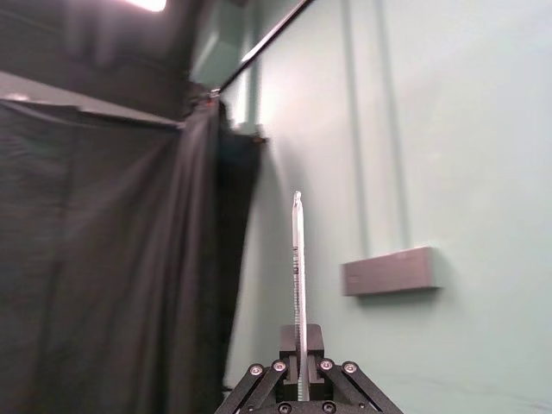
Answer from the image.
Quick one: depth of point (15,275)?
Roughly 106.3 centimetres.
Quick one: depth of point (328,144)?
Roughly 112.8 centimetres.
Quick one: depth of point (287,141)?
Roughly 135.4 centimetres.
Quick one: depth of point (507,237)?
Roughly 62.3 centimetres.
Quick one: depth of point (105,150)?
Roughly 126.9 centimetres.
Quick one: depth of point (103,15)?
Roughly 299.0 centimetres.
